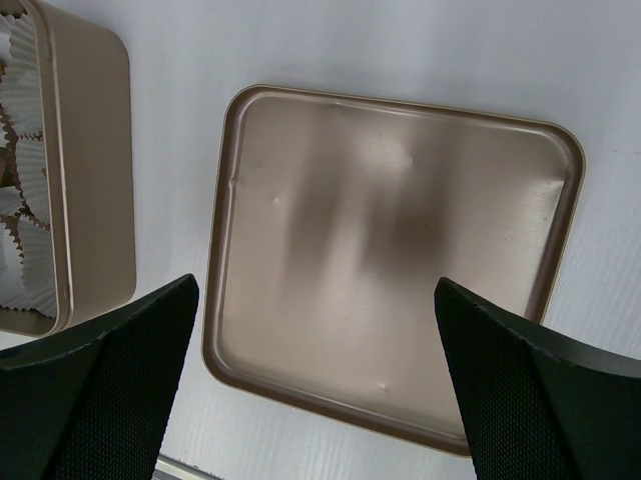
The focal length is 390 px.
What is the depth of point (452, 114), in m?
0.198
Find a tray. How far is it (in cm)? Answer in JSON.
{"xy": [355, 200], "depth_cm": 21.9}
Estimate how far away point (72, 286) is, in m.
0.215
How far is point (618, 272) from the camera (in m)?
0.193
